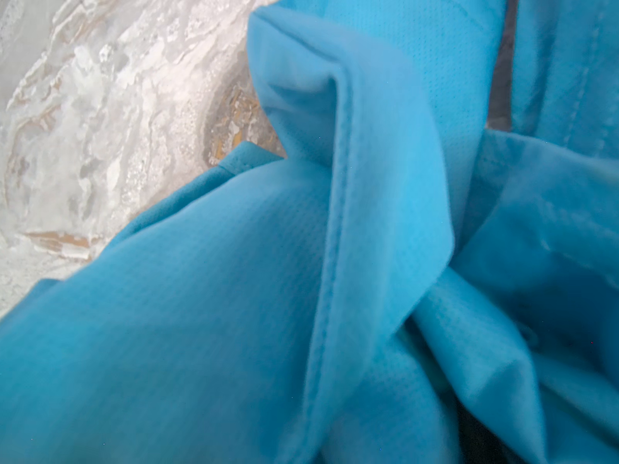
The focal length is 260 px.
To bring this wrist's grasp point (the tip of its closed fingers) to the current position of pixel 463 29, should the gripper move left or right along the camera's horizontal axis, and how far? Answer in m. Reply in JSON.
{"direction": "right", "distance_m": 0.046}

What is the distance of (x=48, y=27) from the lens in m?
0.16

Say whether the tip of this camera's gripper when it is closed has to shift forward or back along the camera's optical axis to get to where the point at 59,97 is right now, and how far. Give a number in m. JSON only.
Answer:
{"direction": "forward", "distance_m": 0.062}

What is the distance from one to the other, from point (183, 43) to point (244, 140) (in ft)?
0.20

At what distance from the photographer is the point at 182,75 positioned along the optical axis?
0.14 m

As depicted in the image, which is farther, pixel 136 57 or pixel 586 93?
pixel 136 57

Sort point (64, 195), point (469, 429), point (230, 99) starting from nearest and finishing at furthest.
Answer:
point (469, 429) < point (230, 99) < point (64, 195)

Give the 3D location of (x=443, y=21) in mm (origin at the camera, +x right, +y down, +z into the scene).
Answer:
(43, -64, 81)

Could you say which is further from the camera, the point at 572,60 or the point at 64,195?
the point at 64,195

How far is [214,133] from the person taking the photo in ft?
0.43

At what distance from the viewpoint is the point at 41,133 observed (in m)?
0.16

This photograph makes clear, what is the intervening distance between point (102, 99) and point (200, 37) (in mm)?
66

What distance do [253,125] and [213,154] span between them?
24mm

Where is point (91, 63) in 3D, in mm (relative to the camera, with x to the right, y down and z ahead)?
(-123, -89, 152)

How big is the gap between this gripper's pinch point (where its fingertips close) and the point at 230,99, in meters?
0.12

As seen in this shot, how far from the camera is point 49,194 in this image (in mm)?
157

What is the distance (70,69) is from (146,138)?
0.227ft

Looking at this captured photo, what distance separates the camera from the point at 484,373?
62 mm

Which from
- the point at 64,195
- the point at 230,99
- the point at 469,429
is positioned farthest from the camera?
the point at 64,195

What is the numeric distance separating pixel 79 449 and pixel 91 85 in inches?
6.65

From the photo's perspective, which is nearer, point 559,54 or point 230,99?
point 559,54

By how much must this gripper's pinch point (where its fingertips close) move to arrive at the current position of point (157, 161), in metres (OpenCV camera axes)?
(-0.082, -0.083, 0.043)

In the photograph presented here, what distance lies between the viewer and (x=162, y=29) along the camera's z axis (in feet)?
0.46

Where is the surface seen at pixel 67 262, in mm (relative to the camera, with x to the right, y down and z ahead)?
(-133, 16, 152)

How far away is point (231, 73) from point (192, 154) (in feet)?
0.14

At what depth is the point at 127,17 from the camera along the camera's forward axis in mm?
146

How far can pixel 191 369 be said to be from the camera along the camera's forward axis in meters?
0.06
